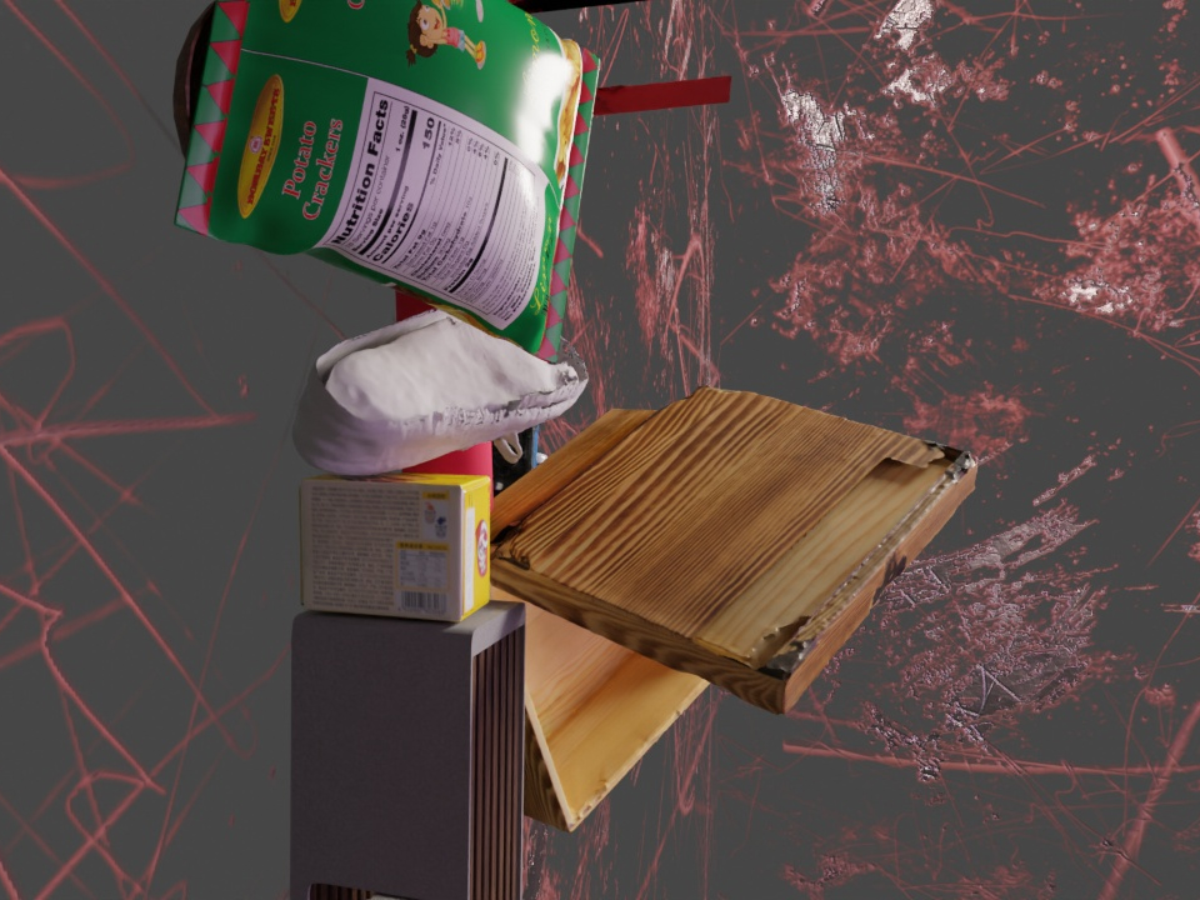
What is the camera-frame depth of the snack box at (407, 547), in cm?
70.6
